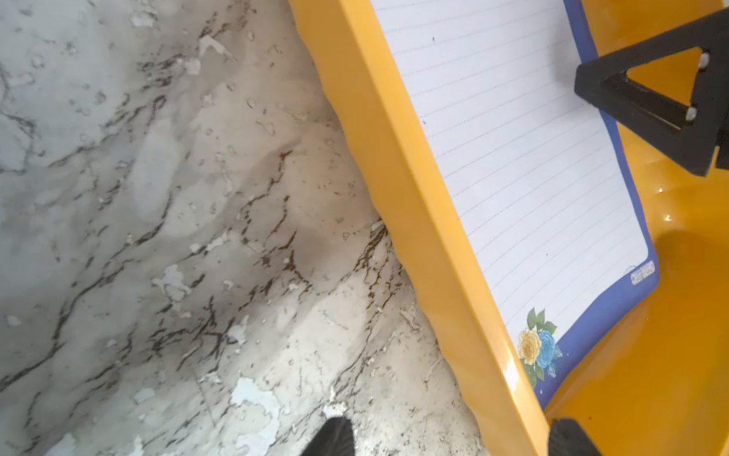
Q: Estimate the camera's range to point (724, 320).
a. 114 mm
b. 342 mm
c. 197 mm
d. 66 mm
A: c
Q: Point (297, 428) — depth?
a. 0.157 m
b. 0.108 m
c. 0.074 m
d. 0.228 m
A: a
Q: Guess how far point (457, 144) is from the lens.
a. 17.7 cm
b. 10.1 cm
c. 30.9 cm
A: a
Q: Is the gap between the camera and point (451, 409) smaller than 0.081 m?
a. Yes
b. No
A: b
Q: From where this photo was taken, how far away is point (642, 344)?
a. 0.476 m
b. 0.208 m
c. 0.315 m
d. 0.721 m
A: b
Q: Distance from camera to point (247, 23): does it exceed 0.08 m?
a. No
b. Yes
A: b
